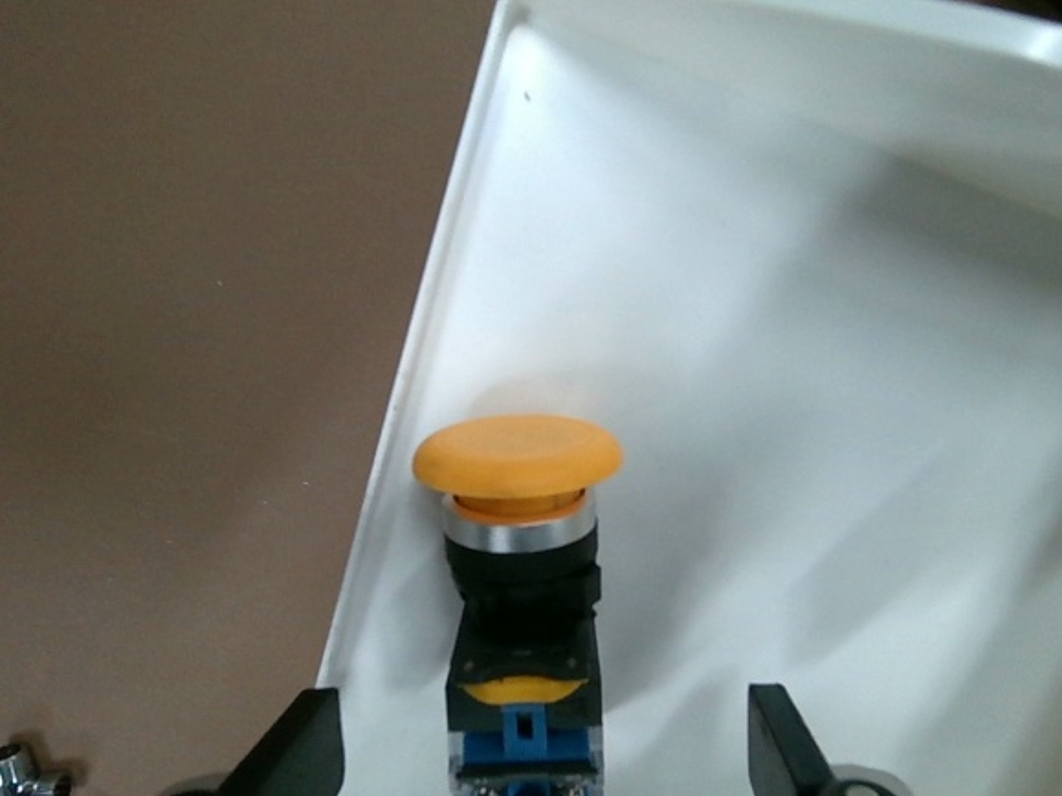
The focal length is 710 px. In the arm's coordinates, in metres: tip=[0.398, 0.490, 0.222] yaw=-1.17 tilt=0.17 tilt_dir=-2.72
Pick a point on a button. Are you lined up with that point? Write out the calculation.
Button: pixel (518, 606)
Spot straight below the gripper: (544, 699)
Offset right in the image: about -0.002 m
Offset up in the image: about 0.038 m
Image right, in the arm's axes = (cos(yaw), sin(yaw)) = (cos(-1.17), sin(-1.17)) = (0.390, -0.921)
Image up, in the arm's axes = (-sin(yaw), cos(yaw)) = (0.921, 0.390)
Move = offset right * image right + offset up * image up = -0.002 * (0.390, -0.921) + 0.038 * (0.921, 0.390) = (0.034, 0.017) m
Target = tip + move = (0.398, 0.490) + (0.034, 0.017) = (0.432, 0.507) m
Distance to move = sqrt(0.034^2 + 0.017^2) = 0.038 m
Lined up (within 0.02 m)? 0.038 >= 0.02, so no
